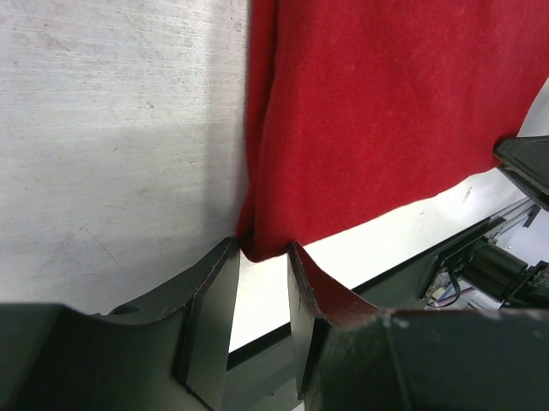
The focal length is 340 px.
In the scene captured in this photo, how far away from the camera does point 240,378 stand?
22.7 cm

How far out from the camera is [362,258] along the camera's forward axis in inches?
9.83

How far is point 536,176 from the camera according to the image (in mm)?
250

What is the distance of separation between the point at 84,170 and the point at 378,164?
0.465 feet

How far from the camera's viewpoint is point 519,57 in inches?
8.93

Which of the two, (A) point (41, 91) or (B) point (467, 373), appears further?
(A) point (41, 91)

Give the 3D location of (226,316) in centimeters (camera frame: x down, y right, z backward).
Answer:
(3.7, -1.6, -11.7)

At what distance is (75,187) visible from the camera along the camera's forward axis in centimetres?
9.7

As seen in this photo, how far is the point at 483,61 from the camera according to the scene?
0.203 meters

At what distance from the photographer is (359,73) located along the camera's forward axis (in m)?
0.144

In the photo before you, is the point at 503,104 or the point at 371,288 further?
the point at 371,288

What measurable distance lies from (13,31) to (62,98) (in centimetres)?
1.6

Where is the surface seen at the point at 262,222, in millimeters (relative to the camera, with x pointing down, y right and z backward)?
(5, -4, -143)

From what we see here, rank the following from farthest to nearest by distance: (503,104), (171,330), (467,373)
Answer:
(503,104) → (171,330) → (467,373)

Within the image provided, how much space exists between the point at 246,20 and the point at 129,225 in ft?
0.251

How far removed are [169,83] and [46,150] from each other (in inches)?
1.48

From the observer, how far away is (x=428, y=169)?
21.6 centimetres

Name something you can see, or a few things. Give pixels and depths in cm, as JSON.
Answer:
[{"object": "shirt", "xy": [386, 112], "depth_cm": 16.8}]
